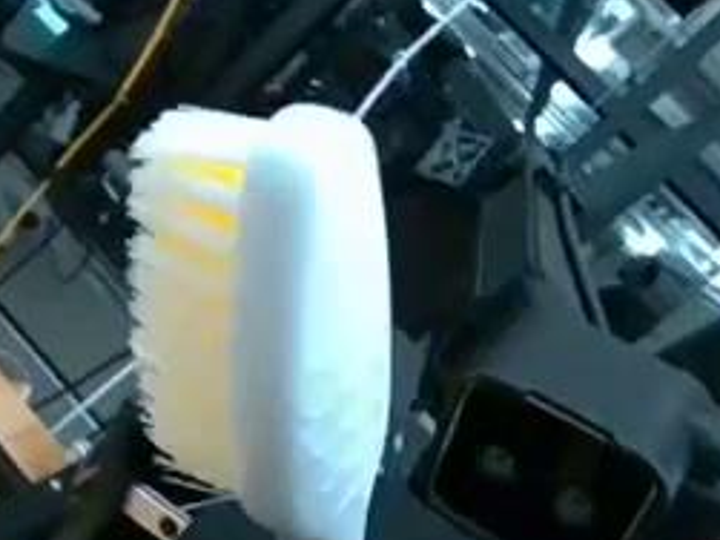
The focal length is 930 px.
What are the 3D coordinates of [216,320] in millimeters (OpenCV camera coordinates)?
(-12, 4, 78)

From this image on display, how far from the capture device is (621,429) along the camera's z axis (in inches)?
8.37

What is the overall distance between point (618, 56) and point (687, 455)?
133.43 inches

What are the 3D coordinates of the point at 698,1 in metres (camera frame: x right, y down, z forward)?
(1.069, -0.860, 3.262)

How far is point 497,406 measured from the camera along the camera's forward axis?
21.9 cm

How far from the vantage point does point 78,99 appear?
2.28 meters

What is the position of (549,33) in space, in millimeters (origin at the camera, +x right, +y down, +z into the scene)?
(635, -816, 3423)

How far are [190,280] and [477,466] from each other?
0.16m

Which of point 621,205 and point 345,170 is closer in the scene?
point 345,170

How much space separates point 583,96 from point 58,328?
1970 millimetres

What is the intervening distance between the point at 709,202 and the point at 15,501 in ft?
10.80

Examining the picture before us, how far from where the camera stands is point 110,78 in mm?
2303

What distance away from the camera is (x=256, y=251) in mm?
72

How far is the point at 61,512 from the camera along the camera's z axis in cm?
65.8

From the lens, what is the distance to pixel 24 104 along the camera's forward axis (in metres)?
2.18

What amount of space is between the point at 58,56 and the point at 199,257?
2.17 m

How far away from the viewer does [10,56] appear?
189.5cm

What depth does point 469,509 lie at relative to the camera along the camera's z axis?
0.22 metres

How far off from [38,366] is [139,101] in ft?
2.72

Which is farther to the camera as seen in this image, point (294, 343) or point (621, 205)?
point (621, 205)

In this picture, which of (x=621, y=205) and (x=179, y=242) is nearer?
(x=179, y=242)
